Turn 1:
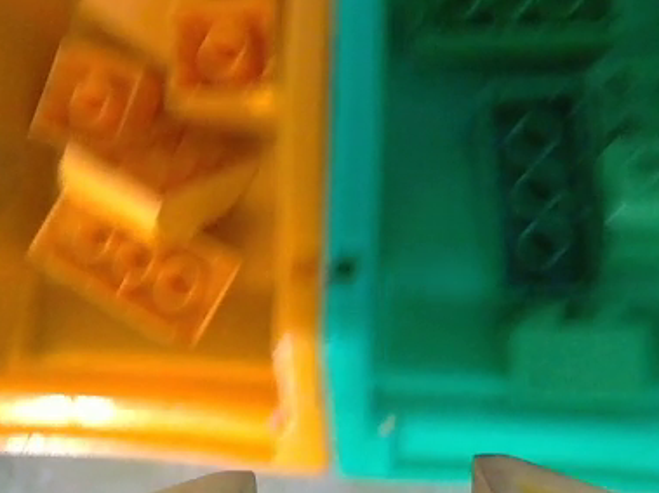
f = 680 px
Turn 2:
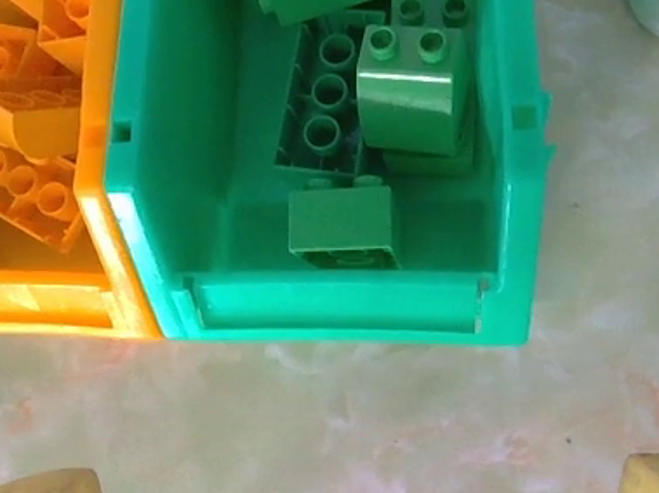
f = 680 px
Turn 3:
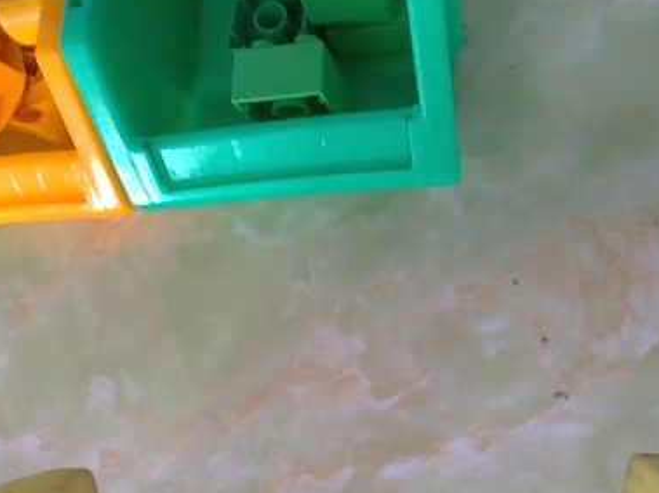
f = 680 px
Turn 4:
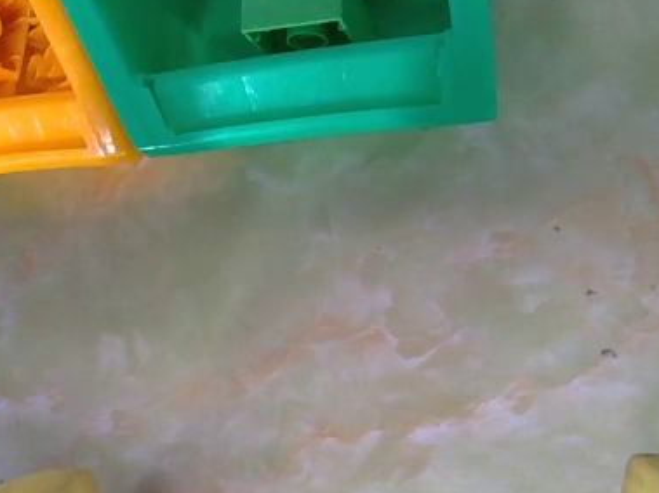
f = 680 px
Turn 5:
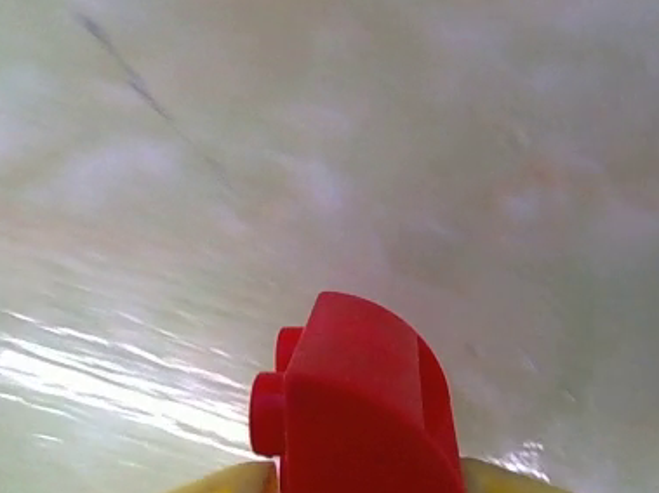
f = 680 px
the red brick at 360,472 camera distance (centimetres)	7.1
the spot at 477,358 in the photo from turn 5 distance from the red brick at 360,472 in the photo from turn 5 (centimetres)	4.9
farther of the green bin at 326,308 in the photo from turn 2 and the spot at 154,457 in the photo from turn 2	spot at 154,457 in the photo from turn 2
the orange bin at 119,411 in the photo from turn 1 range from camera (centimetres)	19.3
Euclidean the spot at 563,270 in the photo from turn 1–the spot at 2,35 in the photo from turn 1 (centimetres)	18.9
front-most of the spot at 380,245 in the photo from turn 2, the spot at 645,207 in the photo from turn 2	spot at 380,245 in the photo from turn 2
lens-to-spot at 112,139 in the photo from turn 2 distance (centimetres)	19.6
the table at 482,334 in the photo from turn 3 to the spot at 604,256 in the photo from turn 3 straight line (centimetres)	5.0
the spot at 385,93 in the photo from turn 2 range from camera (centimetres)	21.2
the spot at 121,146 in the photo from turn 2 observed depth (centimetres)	19.4
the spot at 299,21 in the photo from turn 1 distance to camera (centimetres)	16.1
